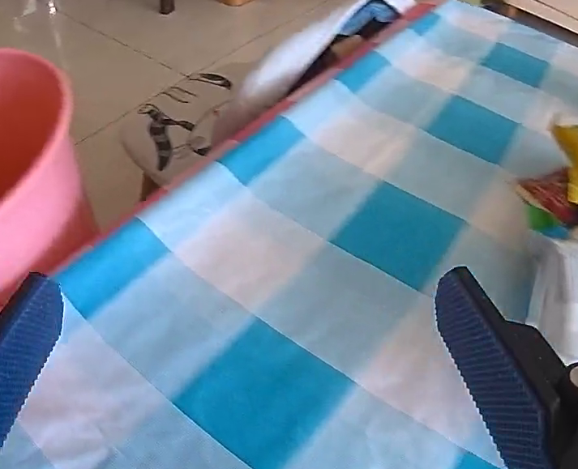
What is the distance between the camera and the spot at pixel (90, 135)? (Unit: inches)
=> Maybe 39.4 inches.
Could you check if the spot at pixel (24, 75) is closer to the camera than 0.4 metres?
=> yes
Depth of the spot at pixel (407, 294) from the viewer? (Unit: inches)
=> Estimated at 9.2 inches.
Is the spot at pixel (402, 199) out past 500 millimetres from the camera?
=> no
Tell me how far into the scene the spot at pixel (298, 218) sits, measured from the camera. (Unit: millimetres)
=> Roughly 263 millimetres from the viewpoint.
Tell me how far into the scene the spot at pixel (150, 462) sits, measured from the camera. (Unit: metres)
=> Its depth is about 0.180 metres.
